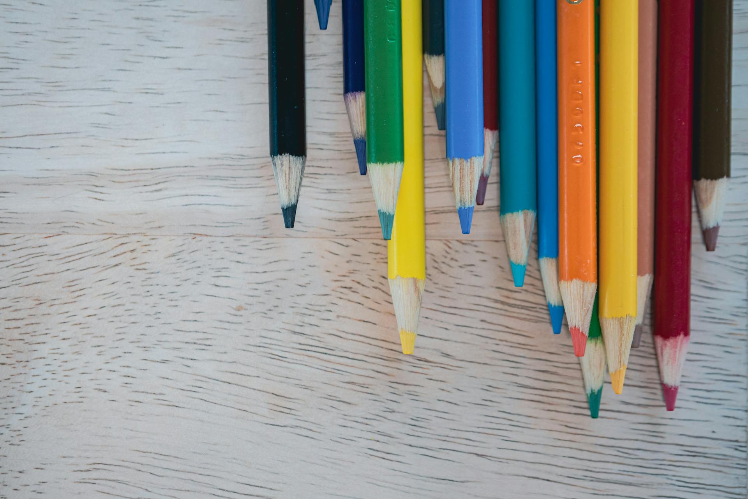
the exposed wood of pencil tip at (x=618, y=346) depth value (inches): 5
